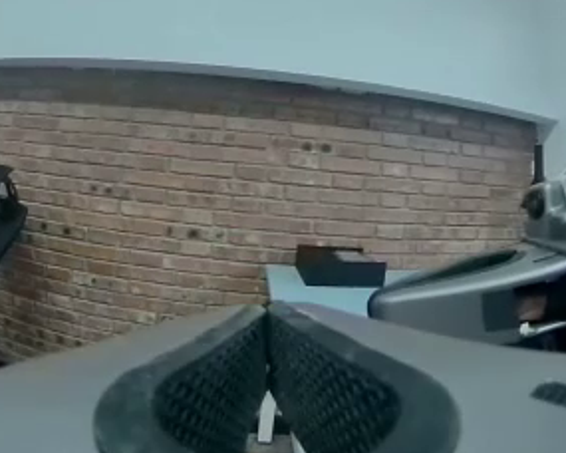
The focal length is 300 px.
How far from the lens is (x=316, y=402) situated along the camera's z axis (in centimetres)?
9.4

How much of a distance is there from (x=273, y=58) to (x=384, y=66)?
1.289ft

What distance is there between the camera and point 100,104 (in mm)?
943

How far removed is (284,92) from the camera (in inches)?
40.00

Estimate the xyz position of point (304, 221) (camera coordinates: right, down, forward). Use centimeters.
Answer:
(8.0, -1.7, 109.7)

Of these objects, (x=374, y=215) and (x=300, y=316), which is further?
(x=374, y=215)

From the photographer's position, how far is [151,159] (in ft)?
3.283

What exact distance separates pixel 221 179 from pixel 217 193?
0.171ft

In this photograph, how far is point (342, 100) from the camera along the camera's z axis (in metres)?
1.045

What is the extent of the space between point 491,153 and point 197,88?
1.264 m

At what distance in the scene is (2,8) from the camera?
27.46 inches

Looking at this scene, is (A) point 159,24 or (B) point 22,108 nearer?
(A) point 159,24

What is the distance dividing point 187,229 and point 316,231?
46.8cm

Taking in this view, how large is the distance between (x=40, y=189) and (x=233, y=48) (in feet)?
3.038

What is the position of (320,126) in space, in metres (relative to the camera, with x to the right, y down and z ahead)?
(0.143, -0.364, 1.051)

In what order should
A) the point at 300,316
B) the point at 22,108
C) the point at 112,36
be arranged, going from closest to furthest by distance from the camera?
the point at 300,316
the point at 112,36
the point at 22,108

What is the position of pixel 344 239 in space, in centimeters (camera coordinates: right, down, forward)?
(22.9, 5.1, 112.4)

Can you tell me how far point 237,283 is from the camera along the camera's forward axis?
1103 millimetres

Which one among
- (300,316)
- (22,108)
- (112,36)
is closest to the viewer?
(300,316)

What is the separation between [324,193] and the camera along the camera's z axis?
3.577 ft

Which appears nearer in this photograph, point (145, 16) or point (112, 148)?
point (145, 16)

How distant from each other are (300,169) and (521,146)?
3.482 ft

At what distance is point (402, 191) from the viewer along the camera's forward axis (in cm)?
112.4
